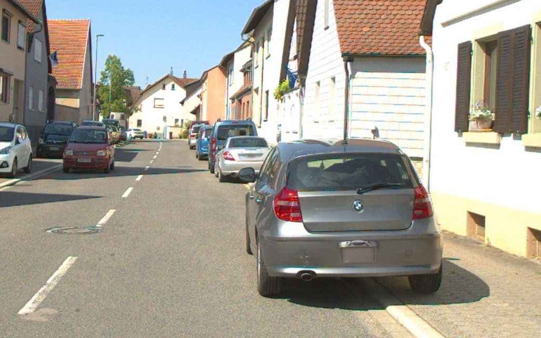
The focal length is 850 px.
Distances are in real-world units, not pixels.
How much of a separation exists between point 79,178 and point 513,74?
53.3 feet

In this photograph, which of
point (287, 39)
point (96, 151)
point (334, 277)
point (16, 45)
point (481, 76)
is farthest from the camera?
point (16, 45)

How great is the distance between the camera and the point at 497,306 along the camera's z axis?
7684 mm

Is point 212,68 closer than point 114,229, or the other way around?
point 114,229

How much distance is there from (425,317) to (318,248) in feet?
3.39

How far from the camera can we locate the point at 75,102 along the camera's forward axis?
75524 millimetres

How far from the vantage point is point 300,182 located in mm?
7577

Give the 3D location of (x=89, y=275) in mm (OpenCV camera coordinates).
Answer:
(-1949, 1097, 9045)

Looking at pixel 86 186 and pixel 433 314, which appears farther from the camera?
pixel 86 186

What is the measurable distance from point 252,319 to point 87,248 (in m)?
4.17

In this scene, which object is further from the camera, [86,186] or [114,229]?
[86,186]

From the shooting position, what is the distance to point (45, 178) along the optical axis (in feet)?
80.3

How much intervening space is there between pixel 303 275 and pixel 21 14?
39811mm

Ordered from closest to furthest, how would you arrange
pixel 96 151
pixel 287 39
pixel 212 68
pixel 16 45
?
pixel 96 151
pixel 287 39
pixel 16 45
pixel 212 68

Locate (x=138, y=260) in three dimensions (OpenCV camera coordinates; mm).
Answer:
(-1580, 1046, 10082)

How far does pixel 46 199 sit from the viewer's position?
17.9m

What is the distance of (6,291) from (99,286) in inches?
36.0

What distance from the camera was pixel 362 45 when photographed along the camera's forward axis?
21.1 meters

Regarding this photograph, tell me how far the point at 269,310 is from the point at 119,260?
3.06 metres

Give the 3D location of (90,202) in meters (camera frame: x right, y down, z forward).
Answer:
(-3.74, 0.66, 17.34)

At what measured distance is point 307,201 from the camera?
24.9 ft

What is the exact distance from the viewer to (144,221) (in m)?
14.1

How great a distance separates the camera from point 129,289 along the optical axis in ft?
26.8
